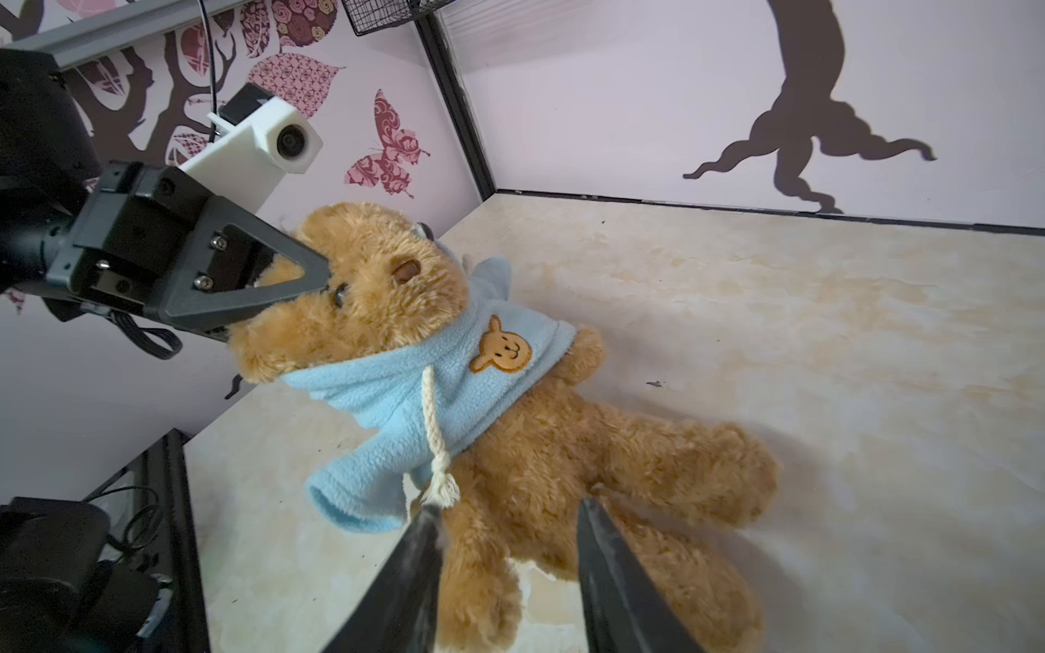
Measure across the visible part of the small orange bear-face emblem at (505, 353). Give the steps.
Physical span ~ 2.6 cm
Edges: (480, 342), (527, 363)
Apparent span = sqrt((527 - 480)**2 + (363 - 342)**2) = 51 px
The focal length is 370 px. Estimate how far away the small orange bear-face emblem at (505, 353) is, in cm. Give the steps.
Depth = focal length * physical span / apparent span = 370 * 2.6 / 51 = 18.9 cm
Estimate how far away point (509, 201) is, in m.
0.781
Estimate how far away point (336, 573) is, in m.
0.328
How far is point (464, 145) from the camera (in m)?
0.823
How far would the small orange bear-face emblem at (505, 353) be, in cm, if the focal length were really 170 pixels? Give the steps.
Depth = focal length * physical span / apparent span = 170 * 2.6 / 51 = 8.7 cm
